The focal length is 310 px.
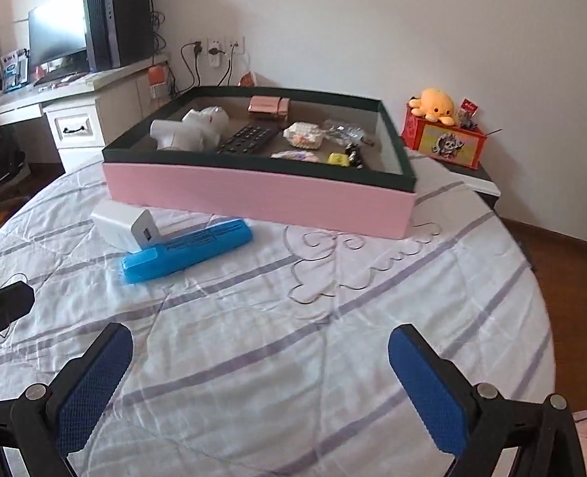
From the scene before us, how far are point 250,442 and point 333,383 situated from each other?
0.179 ft

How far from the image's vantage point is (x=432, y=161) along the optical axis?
374 millimetres

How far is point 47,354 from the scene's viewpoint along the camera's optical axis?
0.139 metres

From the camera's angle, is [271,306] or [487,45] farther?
[487,45]

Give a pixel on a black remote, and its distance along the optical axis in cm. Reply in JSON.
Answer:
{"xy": [247, 139], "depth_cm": 34.1}

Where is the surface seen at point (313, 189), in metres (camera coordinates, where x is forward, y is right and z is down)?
(0.234, 0.015, -0.038)

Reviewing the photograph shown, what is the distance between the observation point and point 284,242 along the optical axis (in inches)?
9.40

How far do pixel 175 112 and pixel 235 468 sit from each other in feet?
1.292

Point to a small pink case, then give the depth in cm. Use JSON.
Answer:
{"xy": [269, 105], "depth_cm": 37.7}

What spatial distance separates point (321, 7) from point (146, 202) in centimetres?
117.8

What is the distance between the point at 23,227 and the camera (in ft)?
0.737

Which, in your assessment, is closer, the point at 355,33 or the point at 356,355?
the point at 356,355

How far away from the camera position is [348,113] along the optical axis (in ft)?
1.334

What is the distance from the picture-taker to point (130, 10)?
0.832 m

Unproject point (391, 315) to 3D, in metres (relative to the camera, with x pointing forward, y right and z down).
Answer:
(0.190, 0.065, 0.050)

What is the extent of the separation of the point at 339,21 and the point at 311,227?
116.5cm

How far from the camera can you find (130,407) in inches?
5.07

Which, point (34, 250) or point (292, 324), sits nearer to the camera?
point (292, 324)

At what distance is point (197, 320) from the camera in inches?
7.06
